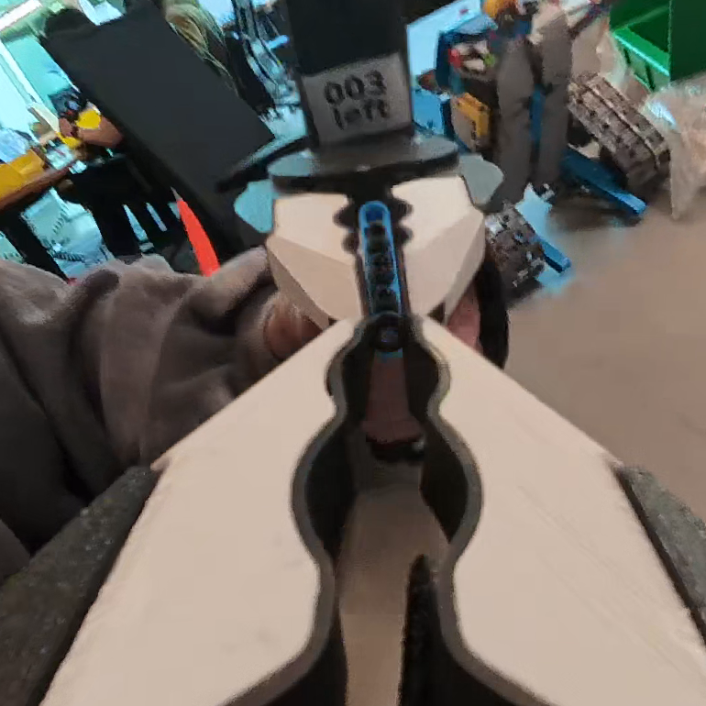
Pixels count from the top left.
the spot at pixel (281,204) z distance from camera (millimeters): 252
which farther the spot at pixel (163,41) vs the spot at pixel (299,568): spot at pixel (163,41)
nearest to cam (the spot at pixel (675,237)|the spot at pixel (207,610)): spot at pixel (207,610)
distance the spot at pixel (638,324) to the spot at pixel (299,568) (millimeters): 339
